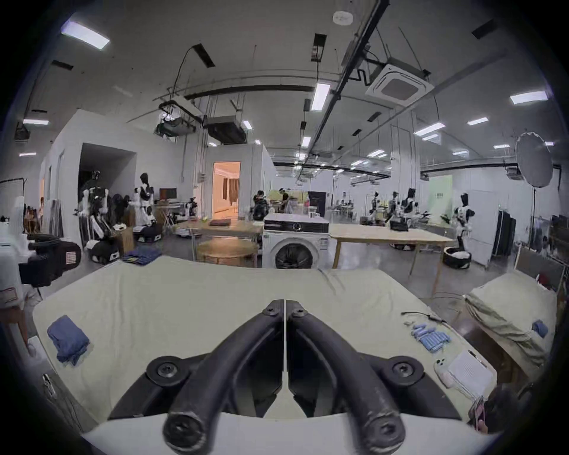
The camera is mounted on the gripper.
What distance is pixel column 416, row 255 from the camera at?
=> 2.132 meters.
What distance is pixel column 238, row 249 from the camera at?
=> 1.839 meters.
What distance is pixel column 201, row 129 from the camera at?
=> 5.055 meters.
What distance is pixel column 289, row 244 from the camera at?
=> 1.495 meters.
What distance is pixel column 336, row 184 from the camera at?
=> 6.598 meters.
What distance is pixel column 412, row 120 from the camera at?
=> 4.266 meters.
